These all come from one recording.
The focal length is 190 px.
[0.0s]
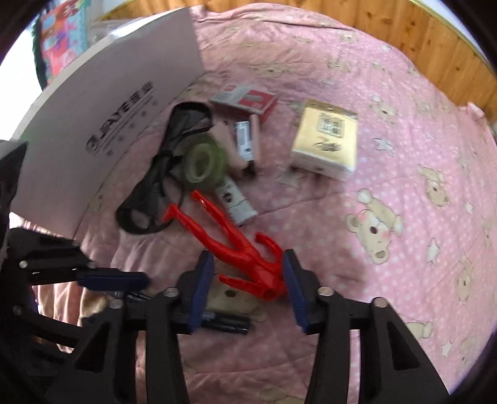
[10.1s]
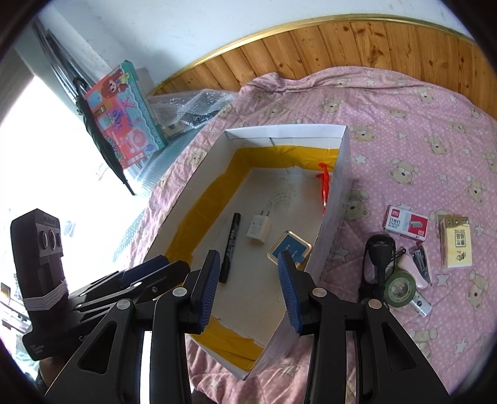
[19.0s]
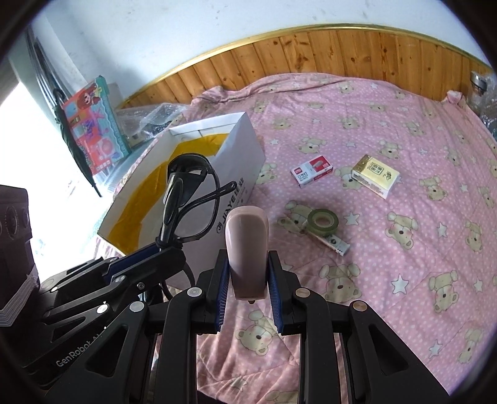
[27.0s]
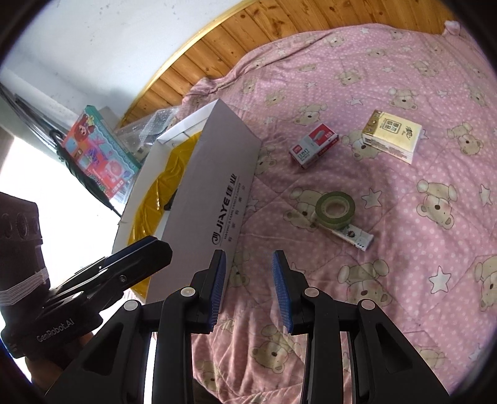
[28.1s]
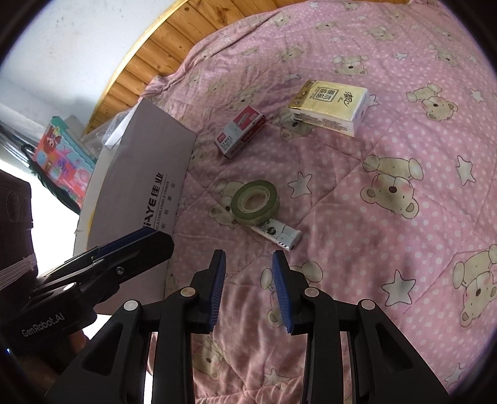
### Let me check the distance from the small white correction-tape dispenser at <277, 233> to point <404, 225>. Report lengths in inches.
4.4

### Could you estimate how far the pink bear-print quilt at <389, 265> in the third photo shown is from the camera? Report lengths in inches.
7.8

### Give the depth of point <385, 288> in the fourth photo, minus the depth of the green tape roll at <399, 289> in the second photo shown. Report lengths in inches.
-1.1

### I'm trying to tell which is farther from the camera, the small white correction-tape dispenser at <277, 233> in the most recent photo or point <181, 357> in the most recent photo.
small white correction-tape dispenser at <277, 233> in the most recent photo

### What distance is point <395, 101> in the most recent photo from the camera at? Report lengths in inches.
5.3

